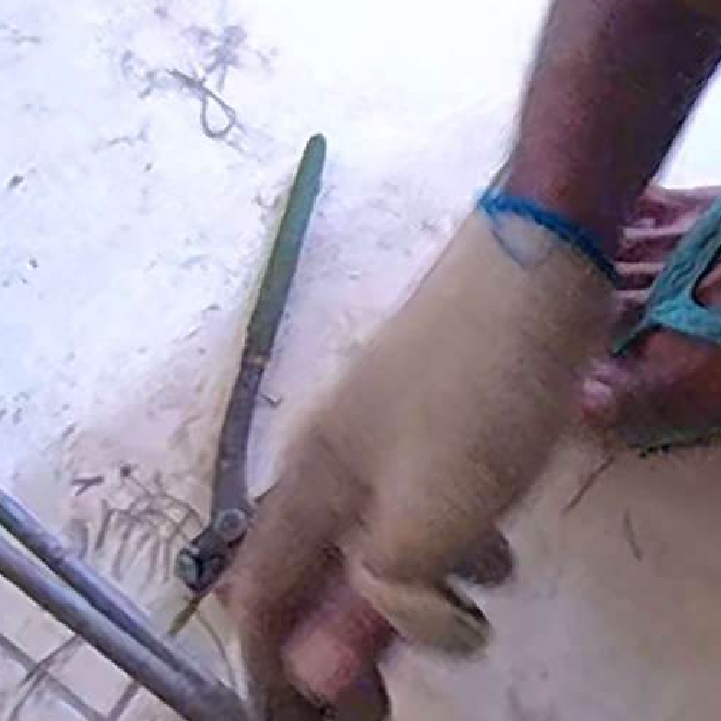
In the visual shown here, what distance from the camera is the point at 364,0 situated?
60.1 cm

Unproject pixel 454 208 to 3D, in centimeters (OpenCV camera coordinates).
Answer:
(4.6, -7.5, 54.5)

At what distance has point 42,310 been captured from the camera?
1.745 ft

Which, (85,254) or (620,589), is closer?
(620,589)

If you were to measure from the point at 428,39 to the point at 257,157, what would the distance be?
115mm

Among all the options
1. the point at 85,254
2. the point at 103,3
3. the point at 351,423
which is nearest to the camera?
the point at 351,423

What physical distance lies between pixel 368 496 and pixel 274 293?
0.219 metres

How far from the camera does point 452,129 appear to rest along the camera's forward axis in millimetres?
560

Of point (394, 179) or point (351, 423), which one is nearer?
point (351, 423)

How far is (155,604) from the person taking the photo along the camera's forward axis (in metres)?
0.480

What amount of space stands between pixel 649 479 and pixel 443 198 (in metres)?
0.166

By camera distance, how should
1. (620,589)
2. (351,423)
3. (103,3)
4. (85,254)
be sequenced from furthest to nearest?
(103,3)
(85,254)
(620,589)
(351,423)

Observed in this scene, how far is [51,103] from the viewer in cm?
57.8

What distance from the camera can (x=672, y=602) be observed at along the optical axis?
1.551 ft

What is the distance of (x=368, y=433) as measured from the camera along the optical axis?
0.330 metres

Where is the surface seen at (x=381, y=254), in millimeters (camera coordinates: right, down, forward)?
(10, -52, 536)

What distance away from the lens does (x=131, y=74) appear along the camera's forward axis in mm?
583

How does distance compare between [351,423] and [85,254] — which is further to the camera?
[85,254]

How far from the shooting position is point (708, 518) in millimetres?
483

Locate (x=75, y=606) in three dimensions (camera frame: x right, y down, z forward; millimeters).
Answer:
(-89, 75, 367)

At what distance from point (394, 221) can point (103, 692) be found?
0.794 feet

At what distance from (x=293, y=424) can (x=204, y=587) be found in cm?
7.6

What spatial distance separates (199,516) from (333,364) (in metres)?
0.088
